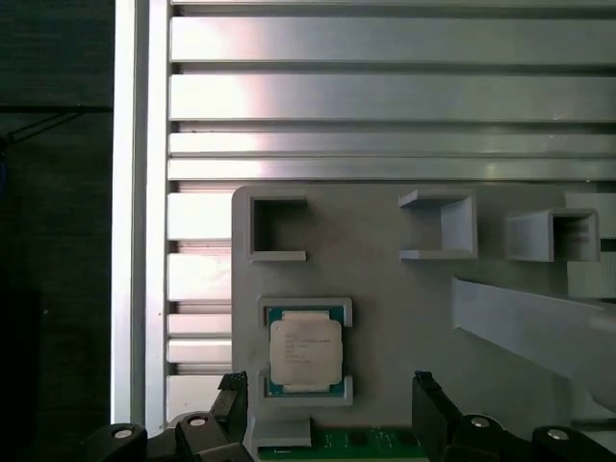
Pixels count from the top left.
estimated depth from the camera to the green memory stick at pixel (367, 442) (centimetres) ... 22.7
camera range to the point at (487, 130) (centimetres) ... 25.6
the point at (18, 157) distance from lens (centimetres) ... 110.4
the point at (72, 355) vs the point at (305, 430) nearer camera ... point at (305, 430)
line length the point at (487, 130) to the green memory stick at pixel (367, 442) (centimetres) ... 21.5
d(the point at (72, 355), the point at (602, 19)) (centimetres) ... 128.6
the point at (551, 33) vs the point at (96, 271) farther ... point at (96, 271)
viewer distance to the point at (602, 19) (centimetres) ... 25.9
